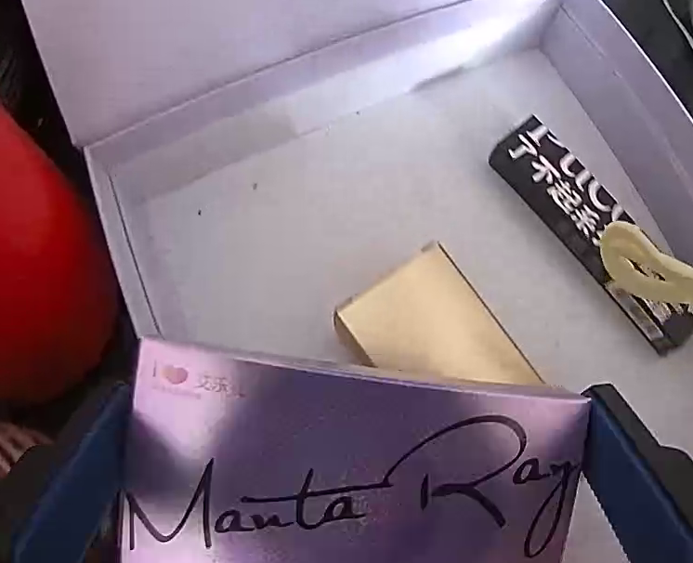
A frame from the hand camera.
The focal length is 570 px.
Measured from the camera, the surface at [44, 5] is 16.5 centimetres away.
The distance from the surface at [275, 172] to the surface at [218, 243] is 4.0 centimetres.
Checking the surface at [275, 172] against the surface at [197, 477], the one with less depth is the surface at [197, 477].
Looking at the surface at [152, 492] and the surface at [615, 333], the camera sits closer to the surface at [152, 492].
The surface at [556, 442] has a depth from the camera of 10.3 centimetres.
